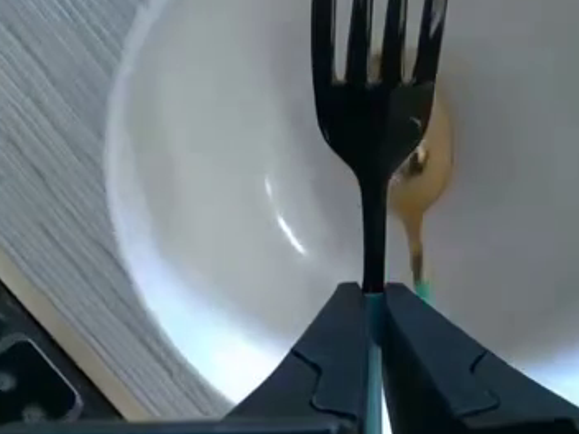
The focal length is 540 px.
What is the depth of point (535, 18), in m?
0.170
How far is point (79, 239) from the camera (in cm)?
21.7
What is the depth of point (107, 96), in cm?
20.0
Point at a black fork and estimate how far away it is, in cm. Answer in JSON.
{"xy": [374, 110], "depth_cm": 10.3}
